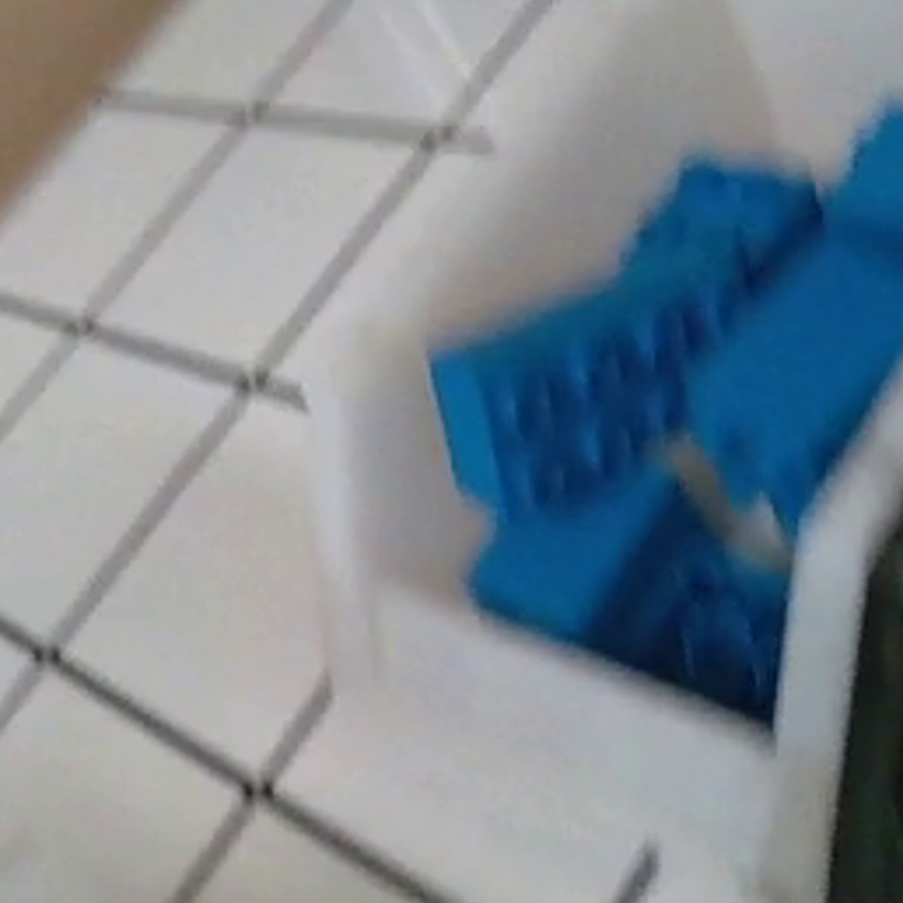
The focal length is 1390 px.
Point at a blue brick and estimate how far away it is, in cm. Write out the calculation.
Location: (785, 393)
Edge pixels: (727, 485), (874, 247)
Apparent span = √((874 - 727)² + (485 - 247)²) = 280 px
Physical span ≈ 4.9 cm
Distance = focal length · physical span / apparent span = 1390 · 4.9 / 280 = 24.3 cm
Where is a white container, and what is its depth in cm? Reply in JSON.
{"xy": [747, 33], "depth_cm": 30.3}
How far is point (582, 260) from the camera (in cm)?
29.4
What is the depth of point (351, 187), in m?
0.441
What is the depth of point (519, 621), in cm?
27.7
